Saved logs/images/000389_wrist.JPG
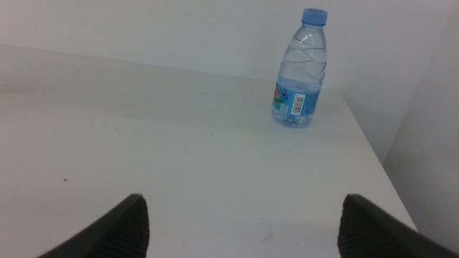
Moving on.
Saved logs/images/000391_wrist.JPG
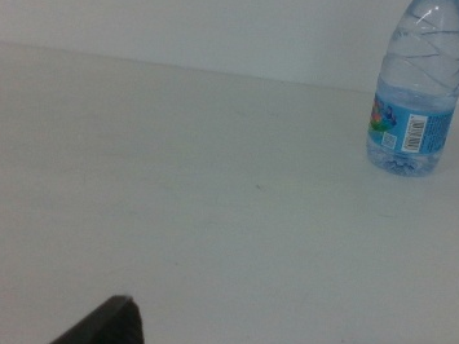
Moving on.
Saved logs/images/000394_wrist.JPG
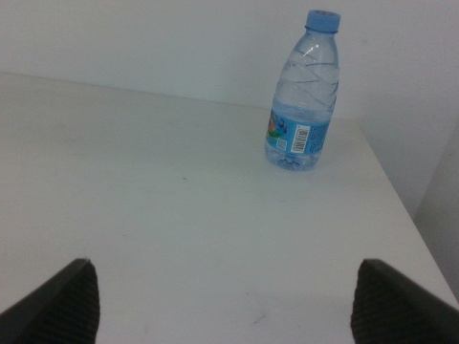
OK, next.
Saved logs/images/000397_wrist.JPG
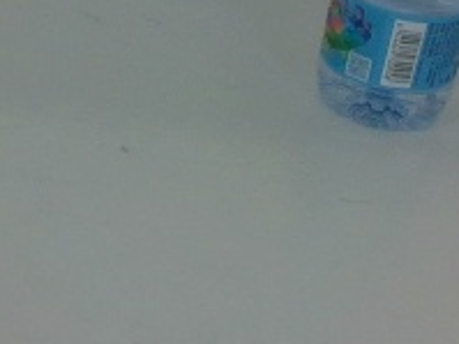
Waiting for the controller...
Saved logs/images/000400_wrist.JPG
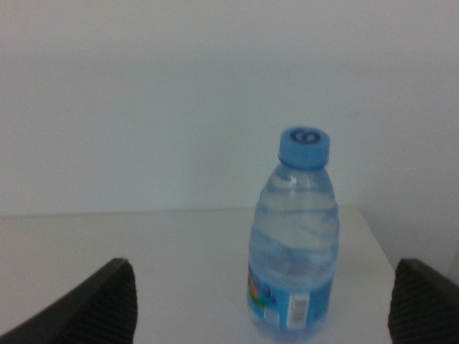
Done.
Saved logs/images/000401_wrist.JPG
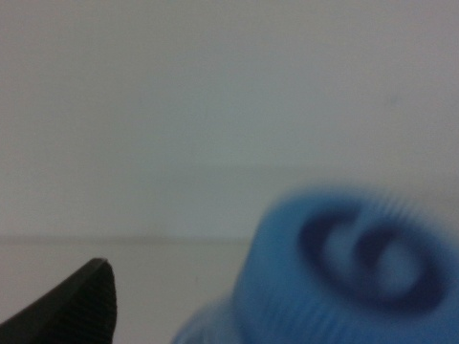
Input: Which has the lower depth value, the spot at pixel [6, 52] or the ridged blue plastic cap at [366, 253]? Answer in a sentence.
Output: Pretty sure it's the spot at pixel [6, 52].
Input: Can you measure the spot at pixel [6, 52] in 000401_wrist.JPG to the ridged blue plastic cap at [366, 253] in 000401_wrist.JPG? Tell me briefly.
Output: Somewhere around 23.8 cm.
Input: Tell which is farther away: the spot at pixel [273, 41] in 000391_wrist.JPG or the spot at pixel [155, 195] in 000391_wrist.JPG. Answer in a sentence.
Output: That would be the spot at pixel [273, 41] in 000391_wrist.JPG.
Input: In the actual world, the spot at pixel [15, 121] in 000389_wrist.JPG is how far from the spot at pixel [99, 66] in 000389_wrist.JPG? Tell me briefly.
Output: roughly 20.7 cm
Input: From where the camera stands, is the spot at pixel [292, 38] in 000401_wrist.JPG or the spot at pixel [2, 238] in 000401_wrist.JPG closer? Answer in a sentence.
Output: I'd say the spot at pixel [292, 38] in 000401_wrist.JPG.
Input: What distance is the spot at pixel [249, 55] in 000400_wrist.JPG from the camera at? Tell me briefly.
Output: Maybe 39.2 cm.
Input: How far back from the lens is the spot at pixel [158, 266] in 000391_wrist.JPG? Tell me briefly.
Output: Maybe 36.3 cm.
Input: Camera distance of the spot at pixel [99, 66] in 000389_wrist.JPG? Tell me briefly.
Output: Maybe 58.9 cm.
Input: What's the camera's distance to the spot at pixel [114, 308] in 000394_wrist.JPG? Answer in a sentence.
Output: The depth is 29.3 cm.
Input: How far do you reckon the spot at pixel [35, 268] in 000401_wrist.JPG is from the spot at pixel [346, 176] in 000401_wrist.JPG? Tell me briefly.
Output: Close to 18.4 cm.
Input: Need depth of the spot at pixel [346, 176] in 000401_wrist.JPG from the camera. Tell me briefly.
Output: Approximately 26.0 cm.
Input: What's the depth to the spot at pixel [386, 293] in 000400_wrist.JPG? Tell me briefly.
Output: Approximately 38.6 cm.
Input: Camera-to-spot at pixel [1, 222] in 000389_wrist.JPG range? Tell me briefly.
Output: 28.5 cm.
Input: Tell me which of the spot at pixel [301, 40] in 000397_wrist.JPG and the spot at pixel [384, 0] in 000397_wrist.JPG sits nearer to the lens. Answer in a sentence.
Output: The spot at pixel [384, 0] in 000397_wrist.JPG is the nearer one.
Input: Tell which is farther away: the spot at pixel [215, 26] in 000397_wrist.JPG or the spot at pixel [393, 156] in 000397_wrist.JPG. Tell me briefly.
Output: Probably the spot at pixel [215, 26] in 000397_wrist.JPG.
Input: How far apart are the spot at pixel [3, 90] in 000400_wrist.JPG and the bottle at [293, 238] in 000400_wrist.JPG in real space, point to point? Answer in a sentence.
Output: I get 28.5 cm.
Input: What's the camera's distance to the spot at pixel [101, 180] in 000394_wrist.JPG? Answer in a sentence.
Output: Its depth is about 41.8 cm.
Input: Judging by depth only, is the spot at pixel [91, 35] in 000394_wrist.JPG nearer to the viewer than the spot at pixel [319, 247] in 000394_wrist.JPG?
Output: no
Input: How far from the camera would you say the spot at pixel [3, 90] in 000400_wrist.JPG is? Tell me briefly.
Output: 38.7 cm.
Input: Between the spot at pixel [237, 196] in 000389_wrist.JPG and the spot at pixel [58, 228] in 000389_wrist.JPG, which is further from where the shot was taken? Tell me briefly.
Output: The spot at pixel [237, 196] in 000389_wrist.JPG, by depth.
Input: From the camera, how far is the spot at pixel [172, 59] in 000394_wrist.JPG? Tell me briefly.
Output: Somewhere near 60.2 cm.
